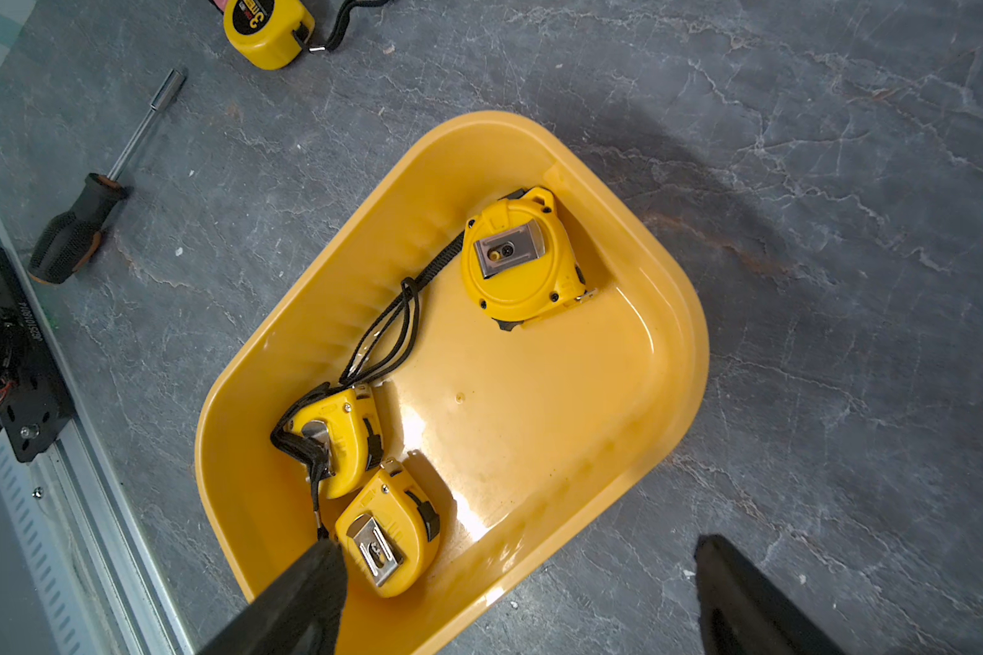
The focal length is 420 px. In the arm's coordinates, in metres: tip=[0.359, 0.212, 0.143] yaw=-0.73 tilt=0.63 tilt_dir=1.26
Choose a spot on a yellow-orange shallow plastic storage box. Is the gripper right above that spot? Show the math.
Yellow-orange shallow plastic storage box: pixel (530, 419)
Going straight down, the gripper lands at: (584, 470)
Offset right in the picture ≈ -0.031 m
Offset up in the picture ≈ 0.022 m
Picture right, in the arm's axes = (cos(yaw), sin(yaw)) = (cos(-0.73), sin(-0.73)) = (0.745, -0.667)
Picture up, in the arm's axes = (-sin(yaw), cos(yaw)) = (0.667, 0.745)
Move = offset right × picture right + offset up × picture up = -0.031 × (0.745, -0.667) + 0.022 × (0.667, 0.745) = (-0.008, 0.037) m
New position = tip + move = (0.359, 0.212) + (-0.008, 0.037) = (0.351, 0.249) m
Distance to move = √((-0.008)² + 0.037²) = 0.038 m
Lined up (within 0.02 m)? 0.038 ≥ 0.02, so no
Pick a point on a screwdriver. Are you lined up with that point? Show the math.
Screwdriver: pixel (72, 236)
Going straight down, the gripper lands at: (584, 470)
Offset right in the picture ≈ -0.406 m
Offset up in the picture ≈ 0.146 m
Picture right, in the arm's axes = (cos(yaw), sin(yaw)) = (cos(-0.73), sin(-0.73)) = (0.745, -0.667)
Picture up, in the arm's axes = (-sin(yaw), cos(yaw)) = (0.667, 0.745)
Move = offset right × picture right + offset up × picture up = -0.406 × (0.745, -0.667) + 0.146 × (0.667, 0.745) = (-0.205, 0.380) m
New position = tip + move = (0.359, 0.212) + (-0.205, 0.380) = (0.154, 0.592) m
Distance to move = √((-0.205)² + 0.380²) = 0.432 m
Lined up (within 0.02 m)? 0.432 ≥ 0.02, so no
